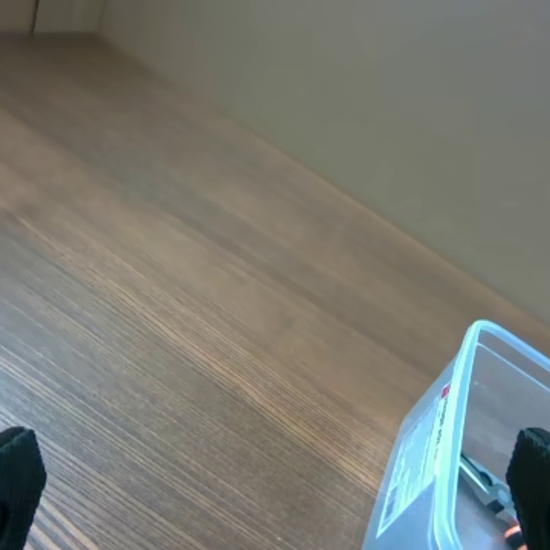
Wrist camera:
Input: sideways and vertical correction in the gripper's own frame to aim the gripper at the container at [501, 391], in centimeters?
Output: Right 14.7 centimeters and down 14.2 centimeters
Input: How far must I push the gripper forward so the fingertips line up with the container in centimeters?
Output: 19.2 centimeters
